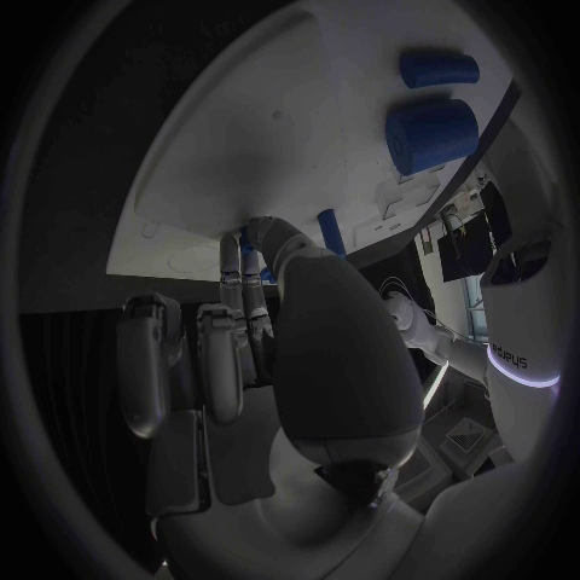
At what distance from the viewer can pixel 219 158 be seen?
62 millimetres

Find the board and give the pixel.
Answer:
(218, 181)

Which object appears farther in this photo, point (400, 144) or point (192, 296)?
point (192, 296)

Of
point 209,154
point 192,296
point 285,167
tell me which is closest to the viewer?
point 209,154

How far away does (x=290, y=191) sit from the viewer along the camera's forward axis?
0.101 m

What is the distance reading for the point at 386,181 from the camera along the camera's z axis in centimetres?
13.5

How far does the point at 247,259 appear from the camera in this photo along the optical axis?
0.140m

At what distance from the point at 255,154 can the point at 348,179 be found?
93 mm

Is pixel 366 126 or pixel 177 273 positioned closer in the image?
pixel 366 126

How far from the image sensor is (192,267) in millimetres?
179

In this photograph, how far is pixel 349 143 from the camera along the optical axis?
88 mm

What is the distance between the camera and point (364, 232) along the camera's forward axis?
0.244 metres

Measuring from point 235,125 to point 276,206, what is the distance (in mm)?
62

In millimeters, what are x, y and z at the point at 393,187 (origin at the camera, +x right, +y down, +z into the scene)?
(110, -83, 132)

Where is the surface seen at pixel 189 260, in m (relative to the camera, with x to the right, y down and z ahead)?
(-0.108, -0.025, 0.160)

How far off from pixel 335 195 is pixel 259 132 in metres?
0.080

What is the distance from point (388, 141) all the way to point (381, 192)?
71 mm

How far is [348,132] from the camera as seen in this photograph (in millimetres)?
79

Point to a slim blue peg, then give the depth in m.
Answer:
[330,228], 0.136 m
